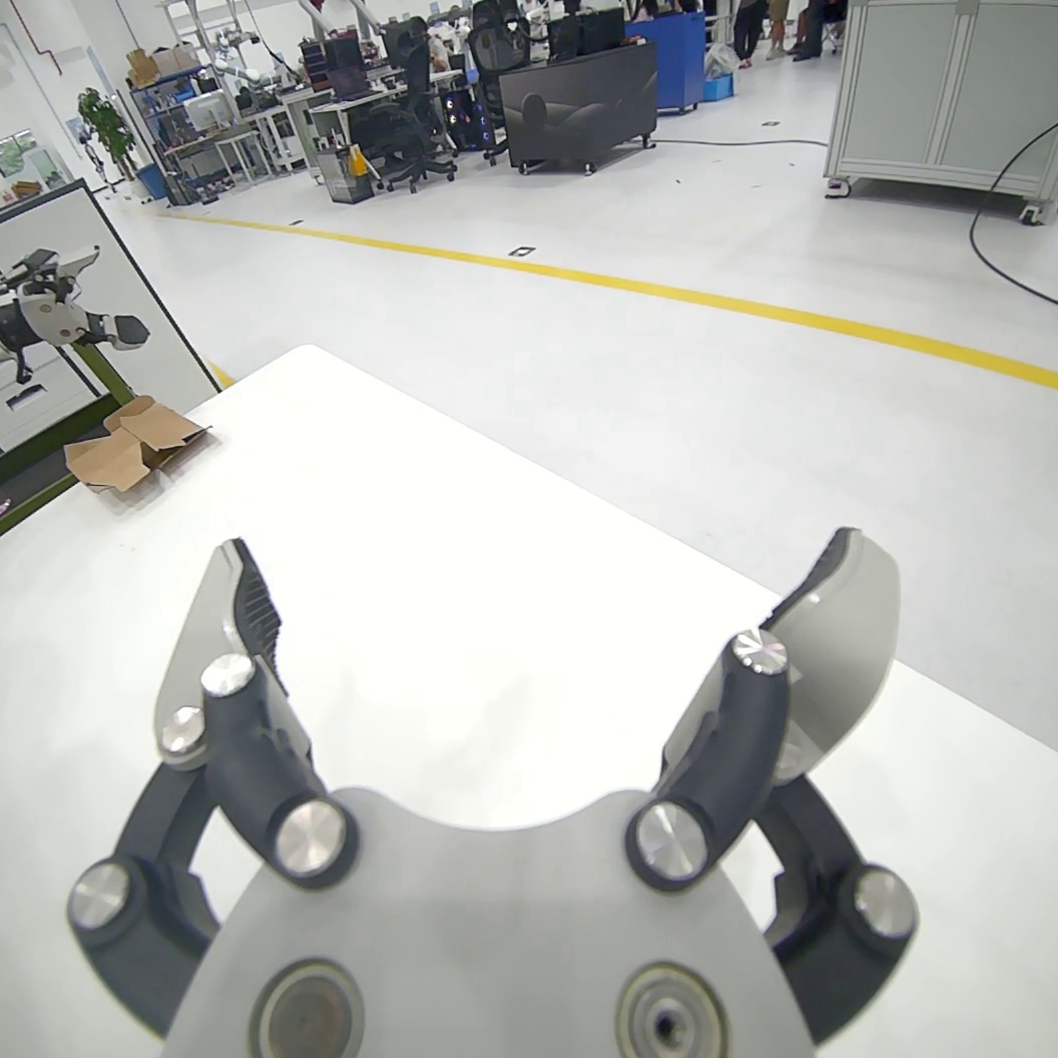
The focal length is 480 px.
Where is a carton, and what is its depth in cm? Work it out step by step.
Pixel: (144, 431)
Edges: (79, 480), (175, 412)
Size in the image = √((175 − 79)² + (480 − 412)²) = 118 px
True size ≈ 13.1 cm
Depth = focal length × true size ÷ size in the image = 480 × 13.1 ÷ 118 = 53.3 cm
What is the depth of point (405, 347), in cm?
204.4
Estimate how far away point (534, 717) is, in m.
0.303
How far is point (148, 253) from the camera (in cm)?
277.2
